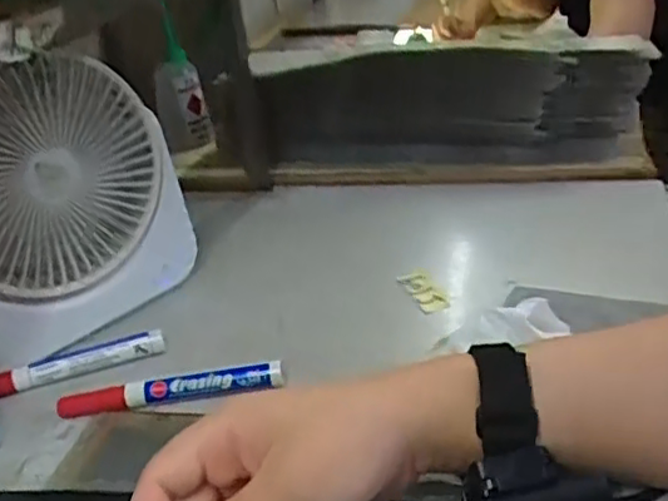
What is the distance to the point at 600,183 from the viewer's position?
72.1 centimetres

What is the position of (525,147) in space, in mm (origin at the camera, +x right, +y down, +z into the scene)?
(199, -107, 773)

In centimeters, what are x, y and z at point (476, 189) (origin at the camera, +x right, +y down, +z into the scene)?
(14.4, -6.1, 74.9)

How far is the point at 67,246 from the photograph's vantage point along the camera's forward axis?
0.537 m

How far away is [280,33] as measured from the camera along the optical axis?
4.892 feet

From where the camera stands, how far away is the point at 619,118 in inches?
29.26

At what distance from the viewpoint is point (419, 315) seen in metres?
0.537

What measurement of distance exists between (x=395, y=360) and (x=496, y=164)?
325 mm

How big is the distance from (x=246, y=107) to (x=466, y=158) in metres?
0.239

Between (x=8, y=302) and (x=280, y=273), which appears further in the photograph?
(x=280, y=273)

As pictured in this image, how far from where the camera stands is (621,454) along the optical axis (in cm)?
35.8

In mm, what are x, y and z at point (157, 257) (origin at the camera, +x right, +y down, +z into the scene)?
(-137, 5, 591)

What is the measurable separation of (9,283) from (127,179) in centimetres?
11.1

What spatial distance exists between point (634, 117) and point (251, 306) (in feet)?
1.709

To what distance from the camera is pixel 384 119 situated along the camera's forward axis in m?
0.826

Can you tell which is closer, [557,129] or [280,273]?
[280,273]

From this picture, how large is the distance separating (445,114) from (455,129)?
0.114 feet

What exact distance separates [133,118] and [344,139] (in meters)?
0.356

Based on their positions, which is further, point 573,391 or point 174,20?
point 174,20

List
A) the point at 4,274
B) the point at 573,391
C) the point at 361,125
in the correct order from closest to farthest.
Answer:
the point at 573,391, the point at 4,274, the point at 361,125

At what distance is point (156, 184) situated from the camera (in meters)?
0.576

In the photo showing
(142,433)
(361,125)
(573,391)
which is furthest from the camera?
(361,125)

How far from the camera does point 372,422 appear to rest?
329 millimetres
